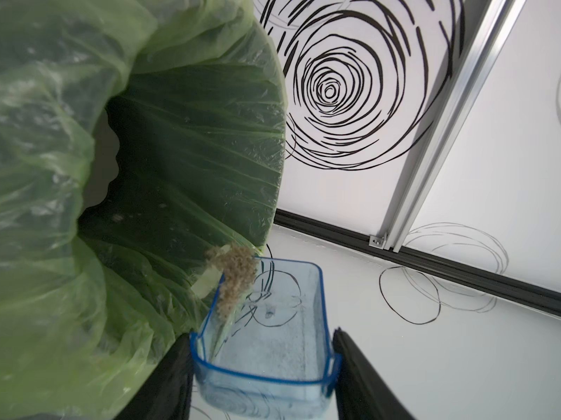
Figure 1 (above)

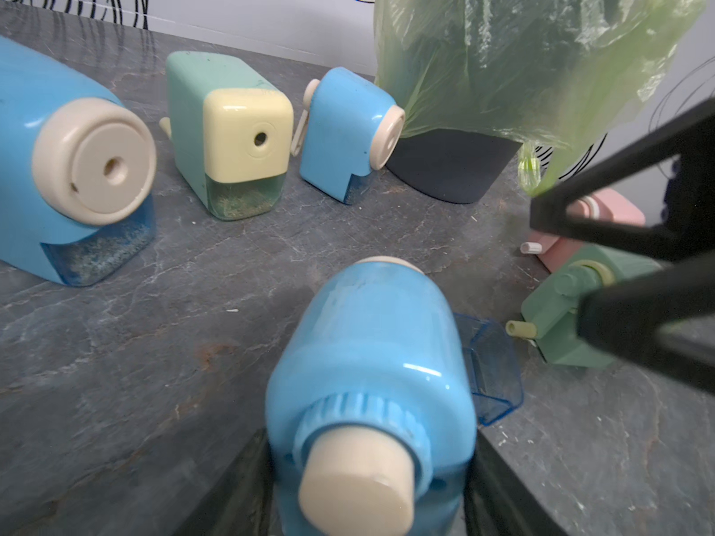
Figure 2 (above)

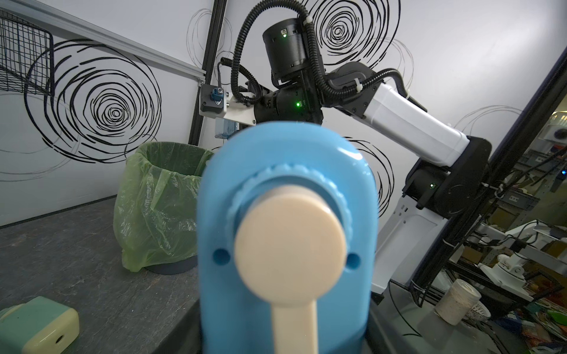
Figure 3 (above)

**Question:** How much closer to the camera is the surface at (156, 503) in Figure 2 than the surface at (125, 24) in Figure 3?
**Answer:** 399 mm.

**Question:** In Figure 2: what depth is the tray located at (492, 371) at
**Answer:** 204 mm.

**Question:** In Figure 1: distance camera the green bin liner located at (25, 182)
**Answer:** 55 mm.

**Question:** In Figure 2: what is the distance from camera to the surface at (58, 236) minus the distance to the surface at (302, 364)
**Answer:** 60 mm.

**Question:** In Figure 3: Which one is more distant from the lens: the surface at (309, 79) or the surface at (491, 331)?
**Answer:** The surface at (491, 331).

